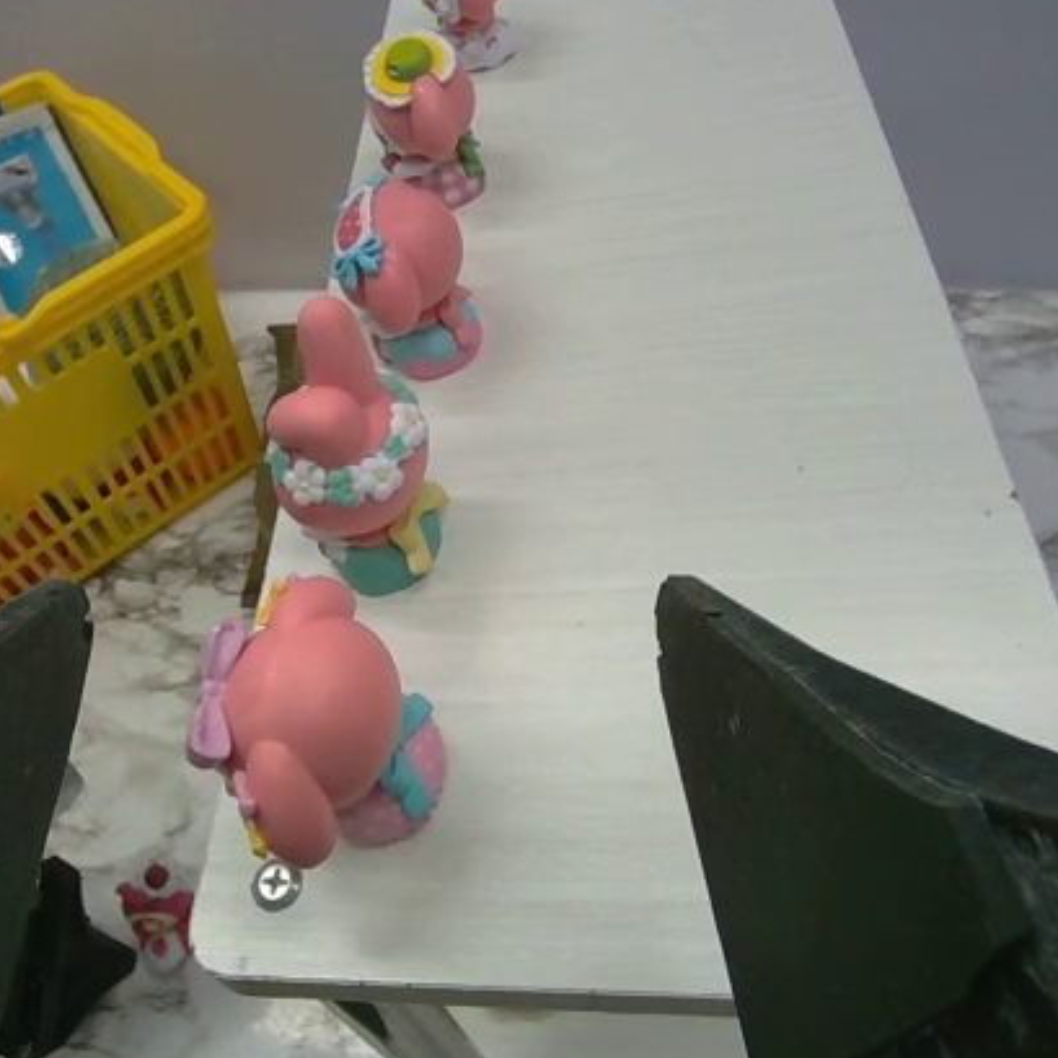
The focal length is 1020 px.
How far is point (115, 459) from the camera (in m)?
0.712
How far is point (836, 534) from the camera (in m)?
0.257
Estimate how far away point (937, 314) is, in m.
0.296
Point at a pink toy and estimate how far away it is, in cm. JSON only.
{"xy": [329, 756], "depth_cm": 19.6}
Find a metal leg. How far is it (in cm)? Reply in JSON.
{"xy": [420, 1041], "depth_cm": 34.1}
